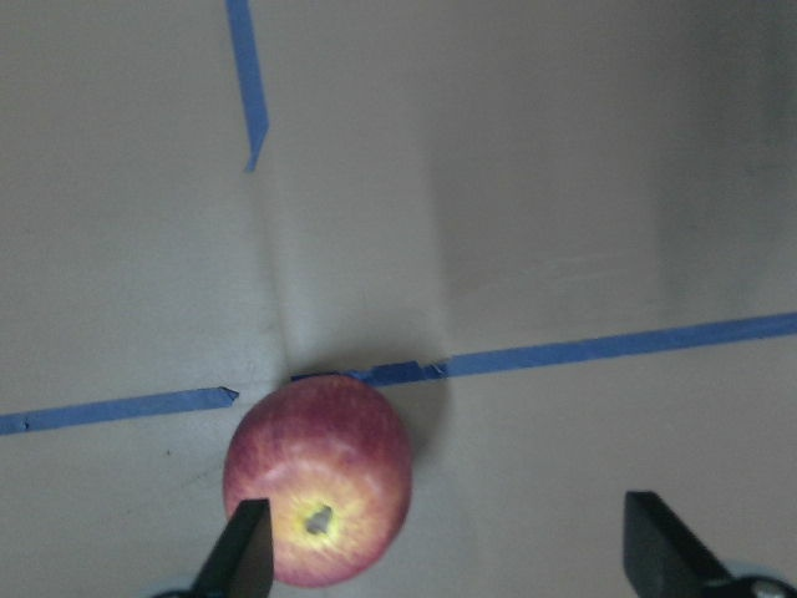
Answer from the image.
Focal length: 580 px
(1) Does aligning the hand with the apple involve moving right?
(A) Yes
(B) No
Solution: B
